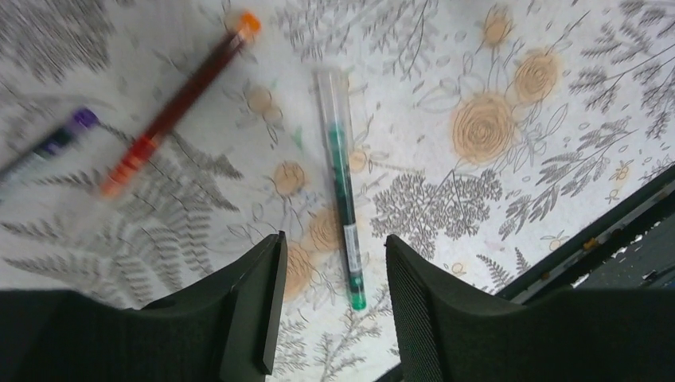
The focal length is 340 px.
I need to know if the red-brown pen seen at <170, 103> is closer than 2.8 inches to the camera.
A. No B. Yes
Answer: A
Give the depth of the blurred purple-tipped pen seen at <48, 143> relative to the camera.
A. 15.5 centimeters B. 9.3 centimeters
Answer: A
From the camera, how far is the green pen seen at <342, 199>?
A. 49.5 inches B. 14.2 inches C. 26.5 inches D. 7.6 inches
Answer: D
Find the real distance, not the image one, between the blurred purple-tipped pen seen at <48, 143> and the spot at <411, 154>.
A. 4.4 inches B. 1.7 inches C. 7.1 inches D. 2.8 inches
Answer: C
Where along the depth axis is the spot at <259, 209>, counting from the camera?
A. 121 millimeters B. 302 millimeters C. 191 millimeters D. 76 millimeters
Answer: C
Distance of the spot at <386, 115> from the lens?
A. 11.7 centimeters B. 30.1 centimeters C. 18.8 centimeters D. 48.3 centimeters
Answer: C
